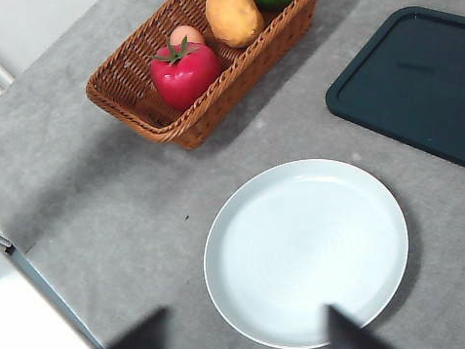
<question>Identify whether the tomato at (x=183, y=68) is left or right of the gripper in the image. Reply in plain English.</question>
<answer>In the photo, the tomato at (x=183, y=68) is found to the left of the gripper.</answer>
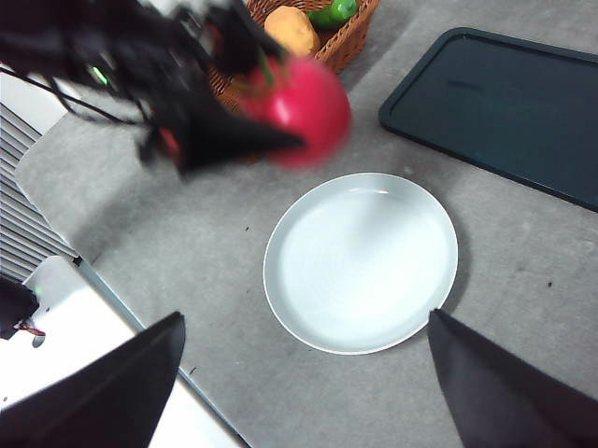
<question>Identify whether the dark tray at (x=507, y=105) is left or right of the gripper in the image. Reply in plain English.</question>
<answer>In the photo, the dark tray at (x=507, y=105) is found to the right of the gripper.</answer>
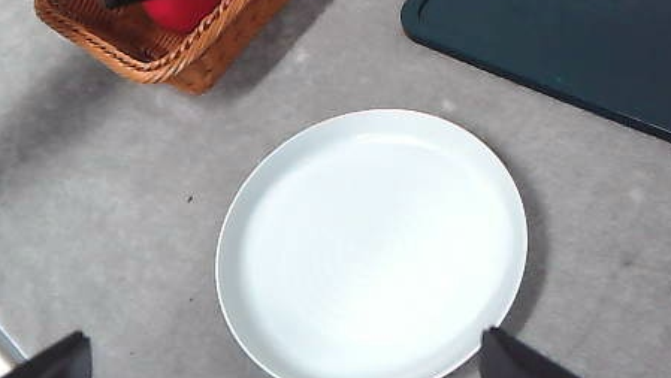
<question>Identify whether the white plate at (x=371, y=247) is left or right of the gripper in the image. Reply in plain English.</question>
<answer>In the photo, the white plate at (x=371, y=247) is found to the right of the gripper.</answer>
